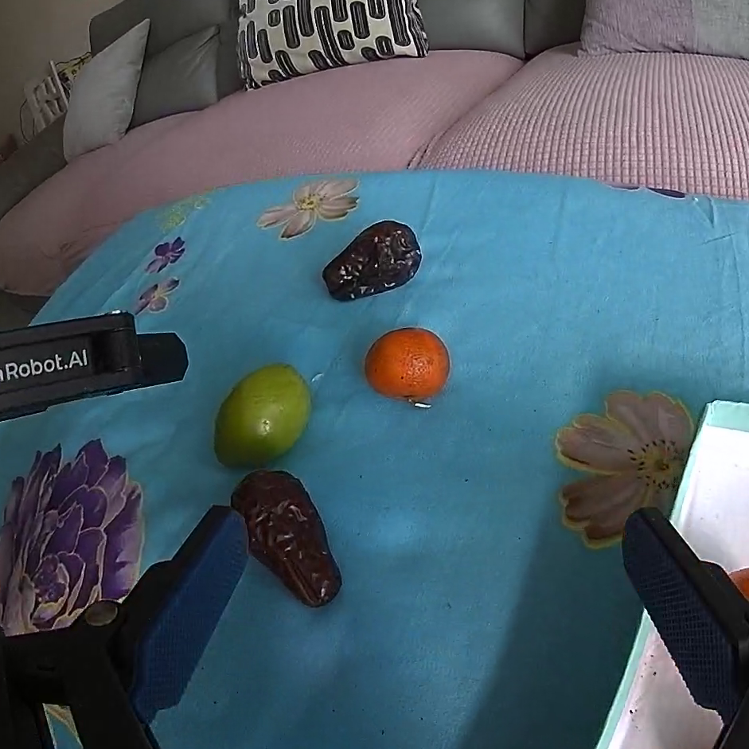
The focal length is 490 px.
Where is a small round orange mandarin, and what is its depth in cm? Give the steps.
Location: (408, 363)
Endpoints: (367, 353), (449, 374)
Apparent span = sqrt((449 - 367)^2 + (374 - 353)^2) = 85 px
Actual span: about 3.5 cm
Depth = focal length * actual span / apparent span = 490 * 3.5 / 85 = 20.2 cm
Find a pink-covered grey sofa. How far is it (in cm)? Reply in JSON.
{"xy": [713, 132], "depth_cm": 32.5}
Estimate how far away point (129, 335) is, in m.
0.11
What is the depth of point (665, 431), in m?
0.18
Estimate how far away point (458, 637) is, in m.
0.14
